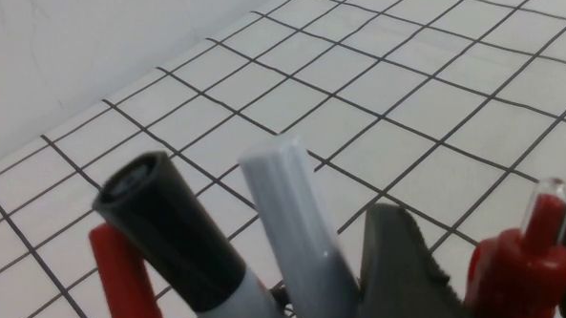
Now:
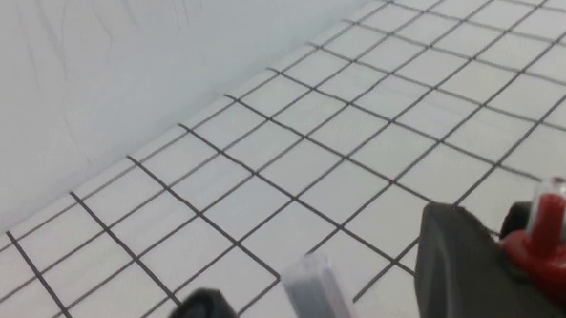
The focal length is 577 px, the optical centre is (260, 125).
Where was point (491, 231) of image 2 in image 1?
[484, 162]
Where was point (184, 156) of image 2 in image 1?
[163, 98]
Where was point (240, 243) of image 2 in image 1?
[219, 180]
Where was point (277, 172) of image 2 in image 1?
[259, 111]
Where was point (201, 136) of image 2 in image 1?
[181, 78]
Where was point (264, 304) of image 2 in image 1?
[244, 238]
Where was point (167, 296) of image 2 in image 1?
hidden
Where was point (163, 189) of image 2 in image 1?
[140, 130]
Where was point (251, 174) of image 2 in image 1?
[232, 113]
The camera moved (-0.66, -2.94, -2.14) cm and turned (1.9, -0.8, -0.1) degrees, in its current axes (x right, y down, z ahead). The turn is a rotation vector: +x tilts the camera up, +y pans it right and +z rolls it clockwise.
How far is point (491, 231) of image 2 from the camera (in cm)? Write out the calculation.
In image 1: (484, 162)
Lens distortion: small
Without the rotation = (484, 162) rotated by (-1.9, 0.8, 0.1) degrees = (494, 182)
Parallax in y = 182 − 231 = -49 px
Pixels from centre = 182 − 125 = 57 px
Depth = (focal length × move down − pixels from centre × move ahead) ÷ parallax = (577 × (-2.94) − 57 × (-2.14)) ÷ (-49) = (-1696.38 − (-121.98)) ÷ (-49) = -1574.4 ÷ (-49) = 32.1 cm
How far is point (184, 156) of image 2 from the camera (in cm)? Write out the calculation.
In image 1: (163, 98)
Lens distortion: small
Without the rotation = (163, 98) rotated by (-1.9, 0.8, 0.1) degrees = (171, 117)
Parallax in y = 117 − 156 = -39 px
Pixels from centre = 117 − 125 = -8 px
Depth = (focal length × move down − pixels from centre × move ahead) ÷ parallax = (577 × (-2.94) − (-8) × (-2.14)) ÷ (-39) = (-1696.38 − 17.12) ÷ (-39) = -1713.5 ÷ (-39) = 43.9 cm
